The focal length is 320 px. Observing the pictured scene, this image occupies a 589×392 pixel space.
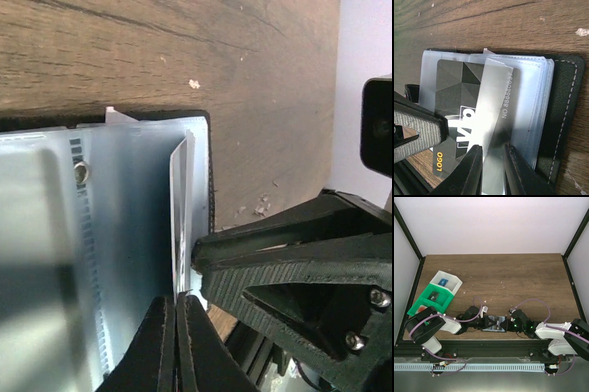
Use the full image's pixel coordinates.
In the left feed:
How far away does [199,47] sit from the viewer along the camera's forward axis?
14.7 cm

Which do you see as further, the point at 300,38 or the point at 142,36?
the point at 300,38

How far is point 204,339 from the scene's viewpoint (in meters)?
0.066

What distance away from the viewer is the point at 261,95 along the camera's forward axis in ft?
0.749

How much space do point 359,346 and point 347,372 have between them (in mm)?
12

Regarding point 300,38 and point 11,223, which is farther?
point 300,38

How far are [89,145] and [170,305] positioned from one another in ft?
0.157

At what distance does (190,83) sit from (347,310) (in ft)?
0.379

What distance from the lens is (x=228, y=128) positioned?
183 mm

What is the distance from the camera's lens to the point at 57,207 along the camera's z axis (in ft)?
0.242

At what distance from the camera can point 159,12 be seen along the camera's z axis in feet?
0.391

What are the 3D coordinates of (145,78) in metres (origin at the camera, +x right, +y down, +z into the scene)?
(-0.019, -0.043, 0.115)

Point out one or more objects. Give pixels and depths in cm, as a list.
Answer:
- credit card (179,188): 11.9 cm
- card holder (32,245): 6.8 cm

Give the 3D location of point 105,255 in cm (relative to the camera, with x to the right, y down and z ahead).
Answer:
(-2.6, 1.7, 9.2)

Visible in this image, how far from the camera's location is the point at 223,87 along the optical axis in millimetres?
173

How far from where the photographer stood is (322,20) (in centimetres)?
39.2

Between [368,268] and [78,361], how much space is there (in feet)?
0.326

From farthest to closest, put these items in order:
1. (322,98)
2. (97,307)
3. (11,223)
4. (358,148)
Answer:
(358,148) → (322,98) → (97,307) → (11,223)
